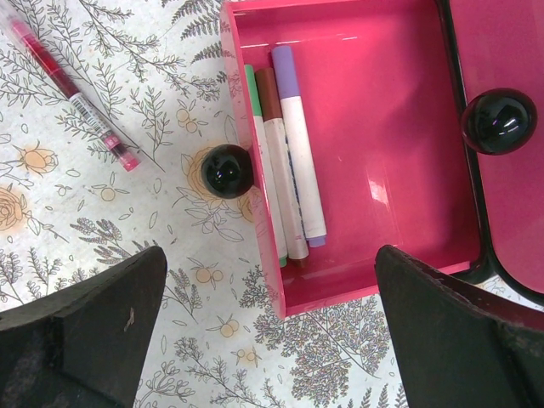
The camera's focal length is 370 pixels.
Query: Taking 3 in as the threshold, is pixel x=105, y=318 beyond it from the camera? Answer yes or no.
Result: Yes
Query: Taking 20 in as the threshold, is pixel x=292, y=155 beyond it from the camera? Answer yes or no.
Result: No
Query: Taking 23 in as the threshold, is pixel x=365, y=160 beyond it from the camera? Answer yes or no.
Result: No
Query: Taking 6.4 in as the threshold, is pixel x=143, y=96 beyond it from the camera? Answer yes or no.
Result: Yes
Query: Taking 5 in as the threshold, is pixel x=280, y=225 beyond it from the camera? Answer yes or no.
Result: Yes
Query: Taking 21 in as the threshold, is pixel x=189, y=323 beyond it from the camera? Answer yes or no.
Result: No
